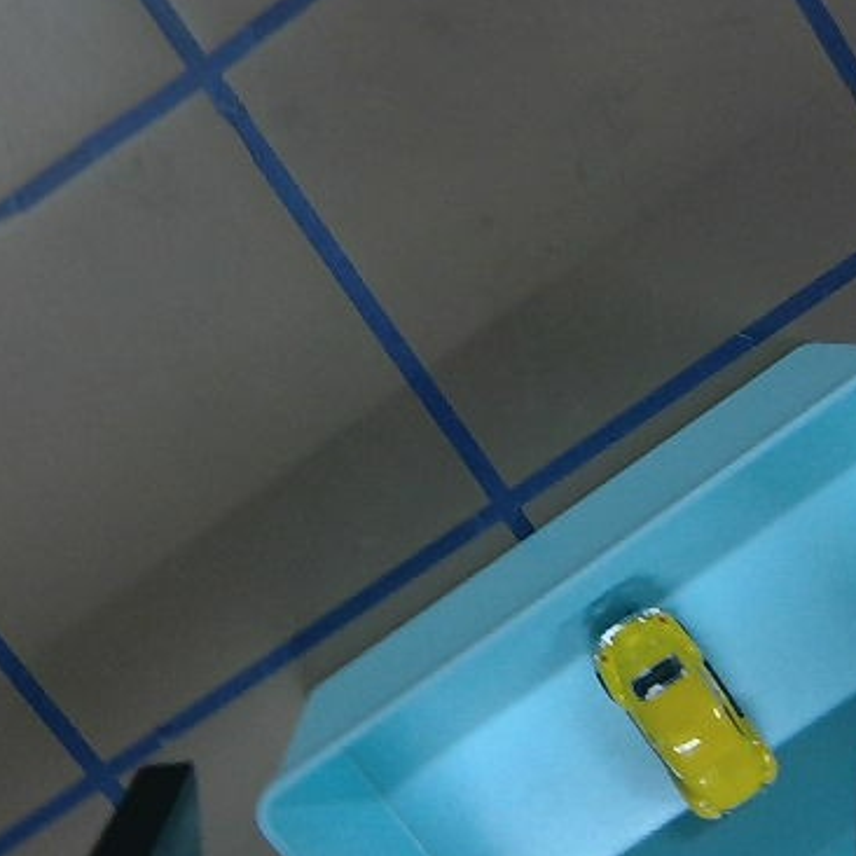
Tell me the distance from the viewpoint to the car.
19.4 in
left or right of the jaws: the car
right
